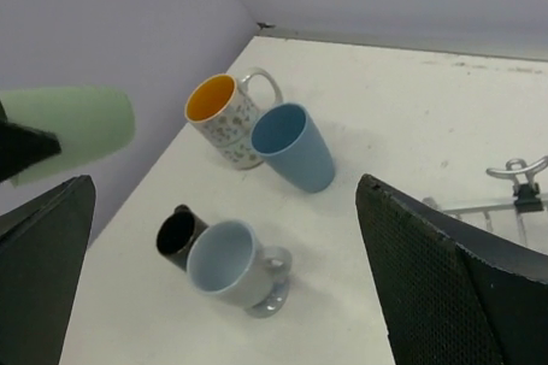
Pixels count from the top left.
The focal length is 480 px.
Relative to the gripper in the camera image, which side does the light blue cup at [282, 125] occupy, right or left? Right.
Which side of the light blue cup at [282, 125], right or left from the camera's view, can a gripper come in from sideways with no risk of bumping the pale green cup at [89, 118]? Right.
